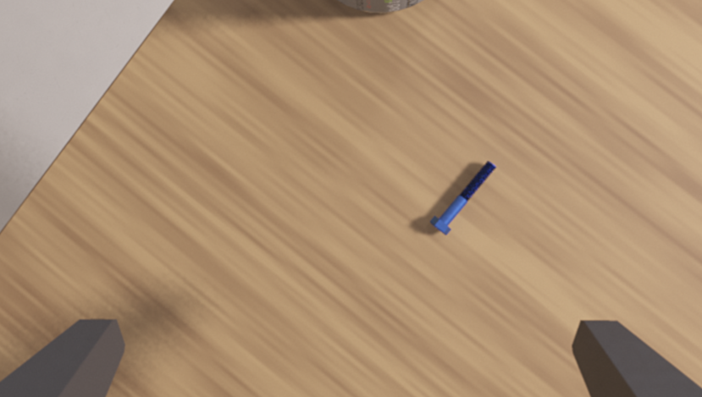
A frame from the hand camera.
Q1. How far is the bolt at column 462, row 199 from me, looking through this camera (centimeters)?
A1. about 19.8 cm

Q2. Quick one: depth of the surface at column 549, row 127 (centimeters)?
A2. about 20.2 cm

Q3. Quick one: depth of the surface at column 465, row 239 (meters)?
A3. about 0.204 m

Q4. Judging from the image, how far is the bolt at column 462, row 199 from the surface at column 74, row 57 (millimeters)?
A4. about 1180 mm

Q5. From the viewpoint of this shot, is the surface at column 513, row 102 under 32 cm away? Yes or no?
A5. yes

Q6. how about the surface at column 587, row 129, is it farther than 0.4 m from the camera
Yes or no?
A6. no

